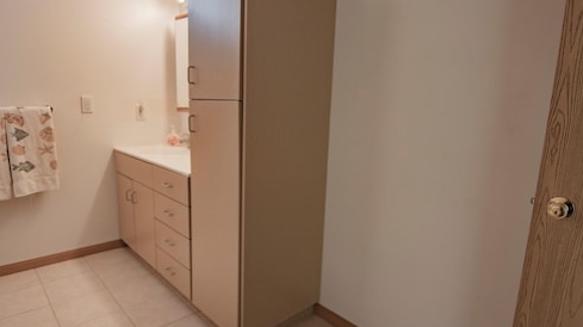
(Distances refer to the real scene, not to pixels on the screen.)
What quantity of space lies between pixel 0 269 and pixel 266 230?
198 centimetres

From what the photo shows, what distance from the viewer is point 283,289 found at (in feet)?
5.84

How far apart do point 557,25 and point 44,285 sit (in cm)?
297

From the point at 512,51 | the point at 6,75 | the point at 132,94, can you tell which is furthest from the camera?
the point at 132,94

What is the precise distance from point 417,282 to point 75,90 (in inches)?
98.4

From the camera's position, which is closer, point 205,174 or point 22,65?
point 205,174

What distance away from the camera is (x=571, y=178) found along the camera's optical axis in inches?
35.1

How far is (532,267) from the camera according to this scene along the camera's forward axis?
982 millimetres

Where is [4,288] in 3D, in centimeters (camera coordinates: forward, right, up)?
(213, -184, -79)

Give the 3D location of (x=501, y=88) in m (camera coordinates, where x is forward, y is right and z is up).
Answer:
(1.22, 0.76, 0.27)

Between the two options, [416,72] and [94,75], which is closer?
[416,72]

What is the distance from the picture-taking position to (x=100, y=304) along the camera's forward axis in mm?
2016

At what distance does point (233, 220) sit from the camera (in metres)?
1.56

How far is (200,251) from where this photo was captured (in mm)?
1796

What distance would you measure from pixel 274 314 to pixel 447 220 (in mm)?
985

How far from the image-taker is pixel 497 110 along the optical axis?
4.06ft

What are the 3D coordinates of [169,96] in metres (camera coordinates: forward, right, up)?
(2.81, -1.04, 0.58)

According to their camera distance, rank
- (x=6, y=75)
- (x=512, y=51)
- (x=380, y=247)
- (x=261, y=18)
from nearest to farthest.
(x=512, y=51), (x=261, y=18), (x=380, y=247), (x=6, y=75)

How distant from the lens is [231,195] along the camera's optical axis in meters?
1.54

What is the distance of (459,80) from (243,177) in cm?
97

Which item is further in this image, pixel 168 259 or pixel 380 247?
pixel 168 259

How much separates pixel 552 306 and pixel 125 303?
82.3 inches

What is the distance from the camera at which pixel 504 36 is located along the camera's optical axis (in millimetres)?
1192
